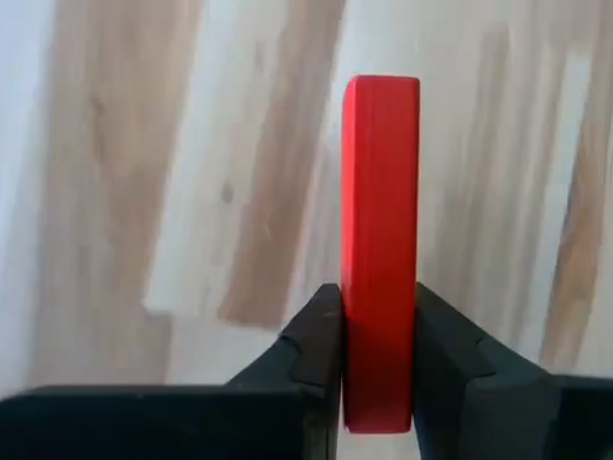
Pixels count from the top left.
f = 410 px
The camera is separated from the red block seen at x=382, y=243 by 8 centimeters.
The distance from the point at x=405, y=91 to the red block seen at x=382, y=243 is 3 centimeters.
The 3D distance between the point at x=308, y=346 and the point at x=611, y=124 comes to 14 centimeters.
The estimated depth of the point at x=187, y=435 from the camera is 4 centimeters.
The point at x=211, y=37 has a depth from the camera of 13 centimeters.
From the point at x=211, y=37 to the point at x=187, y=435 it is 13 centimeters.
